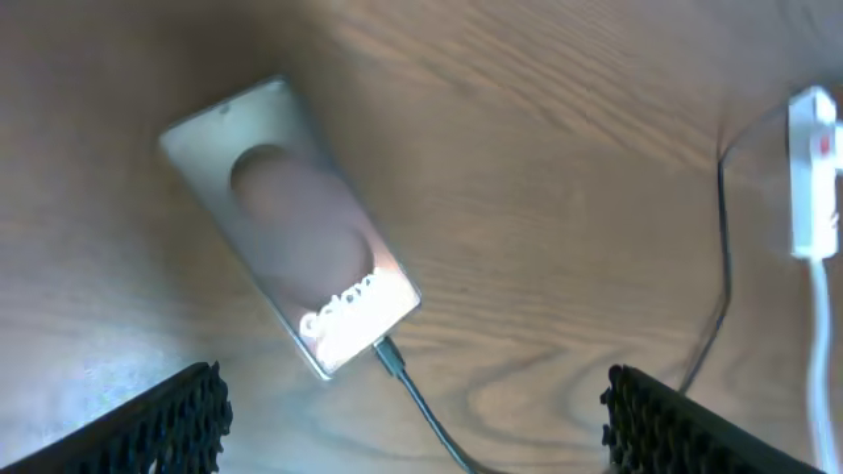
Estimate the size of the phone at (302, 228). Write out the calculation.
True span ≈ 16.1 cm
Edges: (218, 105), (377, 338)
Span in the image = √((377 − 218)² + (338 − 105)²) = 282 px
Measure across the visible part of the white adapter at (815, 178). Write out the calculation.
True span ≈ 21.5 cm
Edges: (815, 87), (815, 258)
Span in the image = 258 − 87 = 171 px
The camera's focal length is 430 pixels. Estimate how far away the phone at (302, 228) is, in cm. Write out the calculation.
Distance = focal length × true span ÷ span in the image = 430 × 16.1 ÷ 282 = 24.5 cm
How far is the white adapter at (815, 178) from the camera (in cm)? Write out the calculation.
Distance = focal length × true span ÷ span in the image = 430 × 21.5 ÷ 171 = 54.1 cm
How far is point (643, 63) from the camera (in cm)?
41.5
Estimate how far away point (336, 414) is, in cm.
25.8
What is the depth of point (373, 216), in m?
0.277
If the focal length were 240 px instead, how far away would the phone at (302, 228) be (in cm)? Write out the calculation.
Distance = focal length × true span ÷ span in the image = 240 × 16.1 ÷ 282 = 13.7 cm
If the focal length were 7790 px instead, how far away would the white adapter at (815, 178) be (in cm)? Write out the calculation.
Distance = focal length × true span ÷ span in the image = 7790 × 21.5 ÷ 171 = 979.4 cm
